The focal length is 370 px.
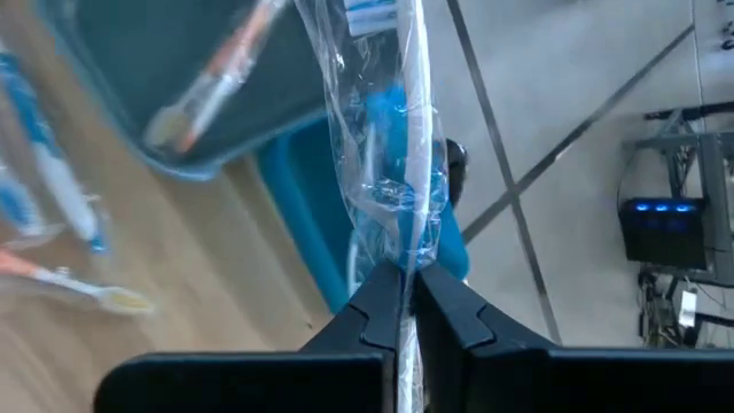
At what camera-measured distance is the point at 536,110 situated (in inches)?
83.08

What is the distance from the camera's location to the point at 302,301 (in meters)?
0.32

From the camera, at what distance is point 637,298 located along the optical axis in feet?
10.26

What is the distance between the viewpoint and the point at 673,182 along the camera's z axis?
3.25m

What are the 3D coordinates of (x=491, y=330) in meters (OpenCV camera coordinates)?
(0.020, 0.021, 0.064)

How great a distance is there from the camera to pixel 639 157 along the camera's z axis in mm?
3045

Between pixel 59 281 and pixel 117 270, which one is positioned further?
pixel 117 270

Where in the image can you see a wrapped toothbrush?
[395, 126]

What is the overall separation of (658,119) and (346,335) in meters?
4.13

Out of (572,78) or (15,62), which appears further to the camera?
(572,78)

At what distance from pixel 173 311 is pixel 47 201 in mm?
100

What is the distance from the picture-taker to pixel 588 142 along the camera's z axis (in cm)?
252.5

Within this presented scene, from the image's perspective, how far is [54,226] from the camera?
21.0cm

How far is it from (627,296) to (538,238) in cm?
149.3

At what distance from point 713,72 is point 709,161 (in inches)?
67.81

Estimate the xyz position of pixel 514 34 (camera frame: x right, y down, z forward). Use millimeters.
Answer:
(741, -909, 1962)

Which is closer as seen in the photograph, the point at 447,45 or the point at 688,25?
the point at 447,45

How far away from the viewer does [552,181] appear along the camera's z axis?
224.1 cm
